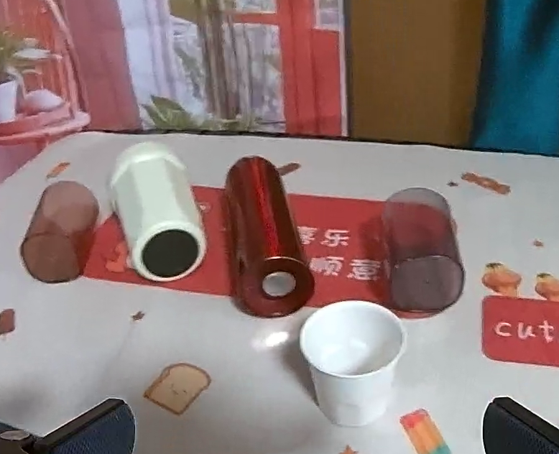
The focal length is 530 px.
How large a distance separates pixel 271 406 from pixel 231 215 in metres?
0.211

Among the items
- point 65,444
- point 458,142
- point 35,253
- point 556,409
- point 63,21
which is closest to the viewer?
point 65,444

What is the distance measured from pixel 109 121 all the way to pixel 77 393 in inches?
29.00

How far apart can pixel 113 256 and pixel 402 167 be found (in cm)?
35.5

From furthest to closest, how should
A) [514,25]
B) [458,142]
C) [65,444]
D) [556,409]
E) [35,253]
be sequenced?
[458,142]
[514,25]
[35,253]
[556,409]
[65,444]

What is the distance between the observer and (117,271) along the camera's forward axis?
0.523 meters

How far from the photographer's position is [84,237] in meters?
0.520

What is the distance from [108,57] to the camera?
0.944m

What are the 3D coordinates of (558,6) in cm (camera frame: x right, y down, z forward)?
(31.2, -26.0, 51.8)

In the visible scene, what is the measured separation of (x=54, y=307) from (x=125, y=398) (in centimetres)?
14.9

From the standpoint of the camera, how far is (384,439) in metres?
0.338

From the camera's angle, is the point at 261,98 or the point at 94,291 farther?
the point at 261,98

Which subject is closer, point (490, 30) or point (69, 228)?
point (69, 228)

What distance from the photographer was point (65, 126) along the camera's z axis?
103.0cm

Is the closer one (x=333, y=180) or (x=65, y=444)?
(x=65, y=444)

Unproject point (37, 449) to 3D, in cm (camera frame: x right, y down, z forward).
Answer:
(-4.7, 4.2, 9.0)

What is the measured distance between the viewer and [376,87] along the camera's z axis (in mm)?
850

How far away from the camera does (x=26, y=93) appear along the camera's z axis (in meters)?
0.992

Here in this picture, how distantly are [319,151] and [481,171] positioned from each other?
0.210 meters

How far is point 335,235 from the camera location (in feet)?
1.771

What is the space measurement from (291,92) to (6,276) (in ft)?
1.939

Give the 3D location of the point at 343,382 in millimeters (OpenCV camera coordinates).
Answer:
(38, 94, 314)

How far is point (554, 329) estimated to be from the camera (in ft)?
1.313
